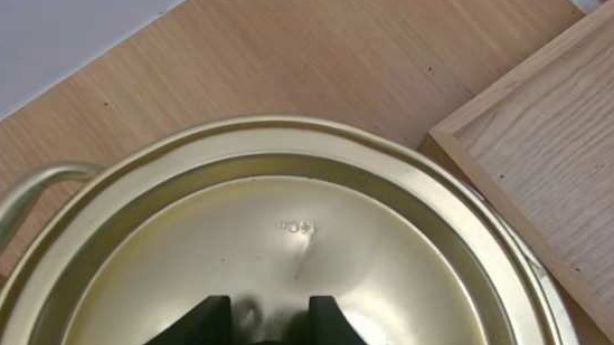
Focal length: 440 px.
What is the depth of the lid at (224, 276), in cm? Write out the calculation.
Real span ≈ 16.2 cm
Opposite edges: (25, 256), (559, 311)
Span in pixels = √((559 − 25)² + (311 − 256)²) = 537 px
Depth = focal length × real span / span in pixels = 440 × 16.2 / 537 = 13.3 cm
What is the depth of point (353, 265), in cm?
13.8
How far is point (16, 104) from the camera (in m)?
0.231
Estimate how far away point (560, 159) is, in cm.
21.0
